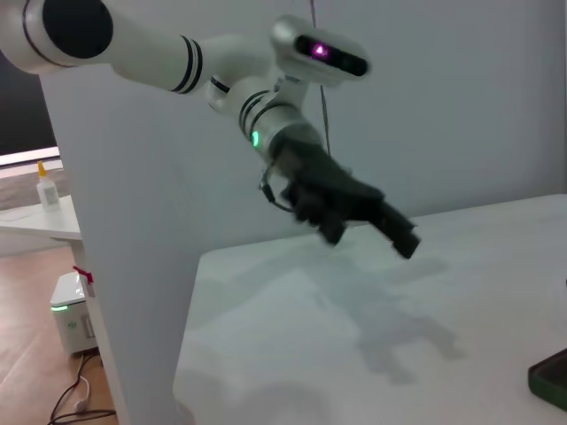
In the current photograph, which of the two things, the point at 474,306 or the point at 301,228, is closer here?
the point at 474,306

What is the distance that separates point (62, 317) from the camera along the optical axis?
200.7 centimetres

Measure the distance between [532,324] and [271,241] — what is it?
394mm

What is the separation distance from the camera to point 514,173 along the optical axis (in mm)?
882

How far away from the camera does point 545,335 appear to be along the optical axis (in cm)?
47.4

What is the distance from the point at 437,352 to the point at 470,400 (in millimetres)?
68

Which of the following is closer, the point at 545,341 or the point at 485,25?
the point at 545,341

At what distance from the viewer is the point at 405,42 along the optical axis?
30.37 inches

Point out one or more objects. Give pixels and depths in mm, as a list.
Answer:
- case [551, 380]: 386 mm

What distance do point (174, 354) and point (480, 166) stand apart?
1.877ft

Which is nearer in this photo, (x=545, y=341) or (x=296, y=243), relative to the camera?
(x=545, y=341)

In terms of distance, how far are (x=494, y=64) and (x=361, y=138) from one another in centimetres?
23.2

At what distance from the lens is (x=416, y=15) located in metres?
0.762

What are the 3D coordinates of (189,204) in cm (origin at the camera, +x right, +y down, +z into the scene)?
(-14.5, -1.3, 77.7)

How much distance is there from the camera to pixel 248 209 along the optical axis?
2.603ft

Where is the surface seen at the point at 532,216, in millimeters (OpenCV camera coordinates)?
(356, 4, 791)

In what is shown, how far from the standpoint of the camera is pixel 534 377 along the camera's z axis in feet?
1.291

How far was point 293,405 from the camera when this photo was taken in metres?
0.412
